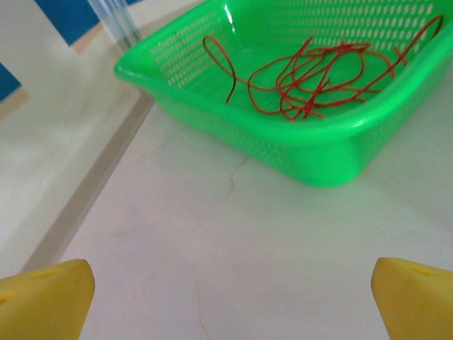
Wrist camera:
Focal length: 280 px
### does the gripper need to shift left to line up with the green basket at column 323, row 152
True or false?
False.

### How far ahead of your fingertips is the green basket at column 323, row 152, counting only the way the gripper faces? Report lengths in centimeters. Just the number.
10.4

